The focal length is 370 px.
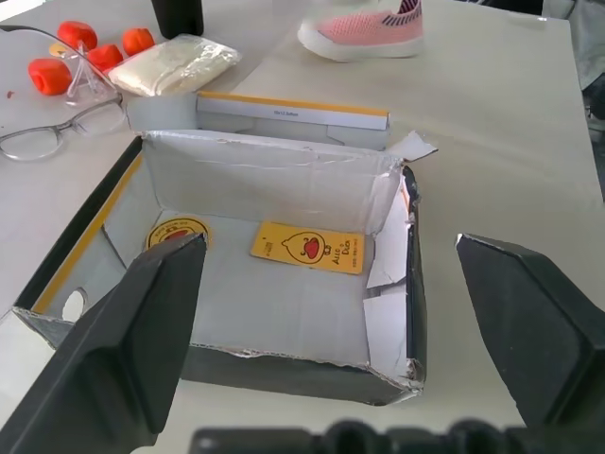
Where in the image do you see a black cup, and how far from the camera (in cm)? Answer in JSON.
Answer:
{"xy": [178, 14], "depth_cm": 42.9}

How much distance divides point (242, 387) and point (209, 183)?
0.417ft

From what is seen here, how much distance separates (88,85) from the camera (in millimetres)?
363

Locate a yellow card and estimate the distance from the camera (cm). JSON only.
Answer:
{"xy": [307, 248], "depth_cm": 25.1}

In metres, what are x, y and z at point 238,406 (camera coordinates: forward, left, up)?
(0.190, 0.033, -0.092)

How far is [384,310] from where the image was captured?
201 millimetres

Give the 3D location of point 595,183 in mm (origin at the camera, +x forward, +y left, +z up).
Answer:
(324, -259, 39)

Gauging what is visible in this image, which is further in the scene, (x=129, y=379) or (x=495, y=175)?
(x=495, y=175)

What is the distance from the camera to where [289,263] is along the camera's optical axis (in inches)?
9.60

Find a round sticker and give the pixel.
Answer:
(177, 230)

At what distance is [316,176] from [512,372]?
17.3 centimetres

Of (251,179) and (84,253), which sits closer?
(84,253)

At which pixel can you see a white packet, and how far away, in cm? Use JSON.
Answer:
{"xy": [184, 64], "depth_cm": 37.5}

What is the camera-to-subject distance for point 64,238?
177 millimetres

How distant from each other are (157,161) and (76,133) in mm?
141

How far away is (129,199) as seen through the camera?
22.3 cm

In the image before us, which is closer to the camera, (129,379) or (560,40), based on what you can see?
(129,379)

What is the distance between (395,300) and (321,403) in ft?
0.22

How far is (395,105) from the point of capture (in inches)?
15.34

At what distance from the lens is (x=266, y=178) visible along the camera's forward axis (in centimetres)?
23.7

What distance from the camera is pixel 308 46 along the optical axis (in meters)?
0.43
